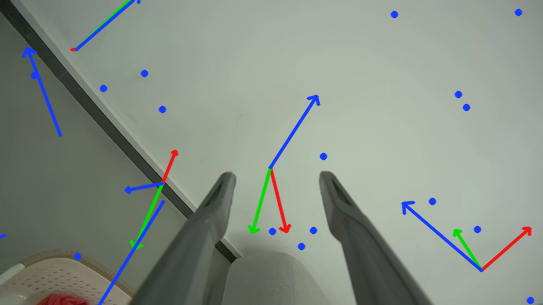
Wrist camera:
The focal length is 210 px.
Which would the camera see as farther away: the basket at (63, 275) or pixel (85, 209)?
pixel (85, 209)

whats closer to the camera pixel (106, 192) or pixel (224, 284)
pixel (106, 192)

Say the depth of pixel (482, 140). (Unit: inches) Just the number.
23.7

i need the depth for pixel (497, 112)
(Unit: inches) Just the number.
21.8

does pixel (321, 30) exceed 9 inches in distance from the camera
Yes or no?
yes

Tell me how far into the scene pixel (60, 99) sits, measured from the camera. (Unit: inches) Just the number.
20.1

